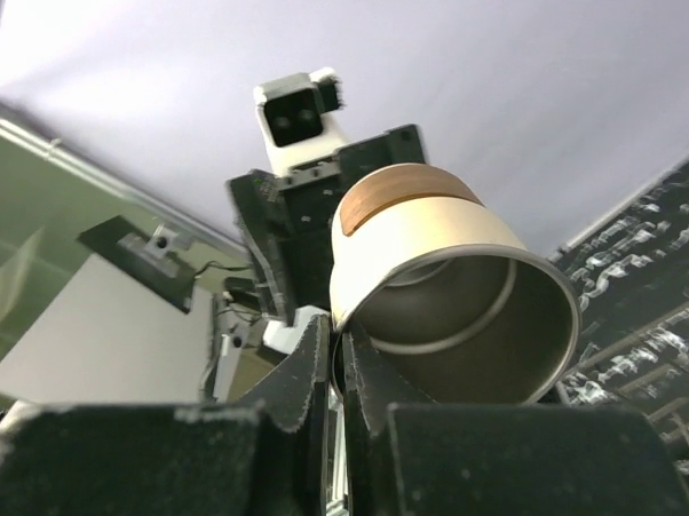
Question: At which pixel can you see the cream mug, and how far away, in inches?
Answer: (452,286), 7.7 inches

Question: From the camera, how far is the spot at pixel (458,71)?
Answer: Estimated at 26.2 inches.

